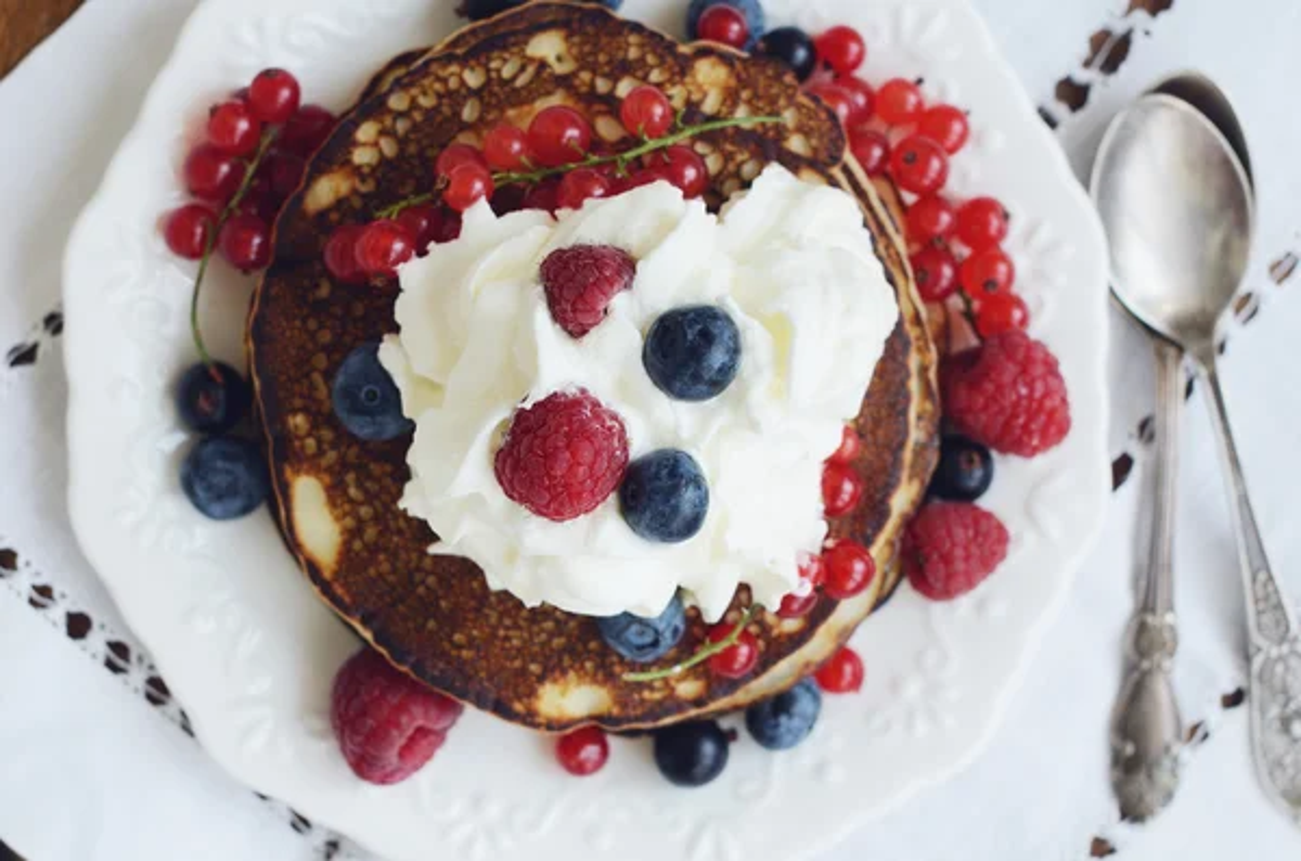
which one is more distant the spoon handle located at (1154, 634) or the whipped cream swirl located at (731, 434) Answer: the spoon handle
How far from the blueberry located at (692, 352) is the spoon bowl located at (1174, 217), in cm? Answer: 12.6 centimetres
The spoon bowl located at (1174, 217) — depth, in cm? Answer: 33.0 centimetres
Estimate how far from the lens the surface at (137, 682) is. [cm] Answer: 32.0 centimetres
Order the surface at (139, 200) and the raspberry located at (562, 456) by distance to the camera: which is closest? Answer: the raspberry located at (562, 456)
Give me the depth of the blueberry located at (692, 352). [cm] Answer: 25.1 centimetres
